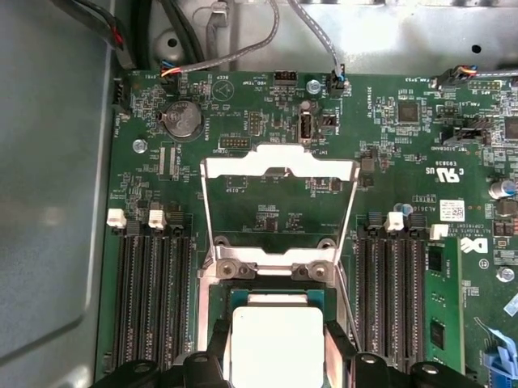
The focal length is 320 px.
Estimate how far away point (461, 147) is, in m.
0.17
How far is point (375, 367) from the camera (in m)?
0.10
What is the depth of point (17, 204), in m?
0.11
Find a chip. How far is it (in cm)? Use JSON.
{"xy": [407, 109], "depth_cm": 17.5}
